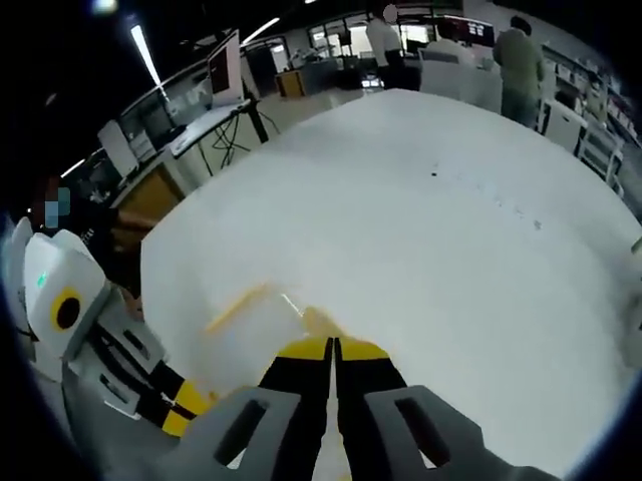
Distance of the surface at (438, 108) from camera < 100 centimetres?
Answer: yes
Distance of the surface at (311, 95) from camera < 200 centimetres?
Answer: no
Distance of the surface at (238, 272) from camera < 51 centimetres?
Answer: yes
Distance of the surface at (462, 227) from camera < 40 centimetres?
Answer: yes
Distance of the surface at (342, 65) from camera < 700 centimetres?
Answer: yes
Distance of the surface at (341, 119) from camera < 40 centimetres?
Answer: no
